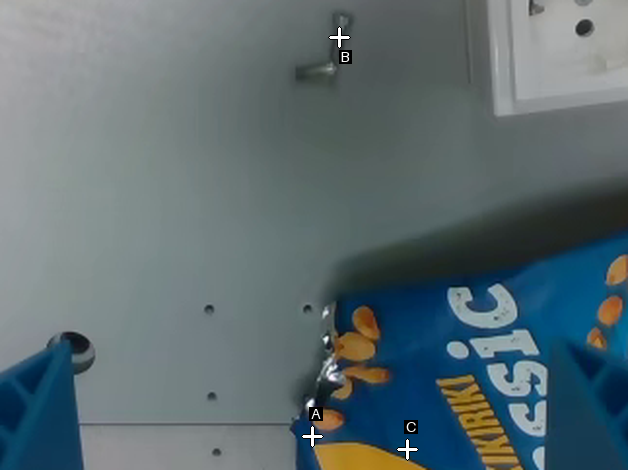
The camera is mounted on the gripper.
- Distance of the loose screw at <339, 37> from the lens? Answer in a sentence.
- The depth of the loose screw at <339, 37> is 0.443 m.
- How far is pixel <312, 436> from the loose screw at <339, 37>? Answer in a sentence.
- The Euclidean distance from pixel <312, 436> to the loose screw at <339, 37> measures 0.155 m.
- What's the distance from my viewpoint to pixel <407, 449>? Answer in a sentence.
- Relative to the camera, pixel <407, 449> sits at a depth of 0.460 m.
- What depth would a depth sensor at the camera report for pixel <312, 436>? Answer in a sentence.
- Along the camera's viewing axis, pixel <312, 436> is 0.461 m out.
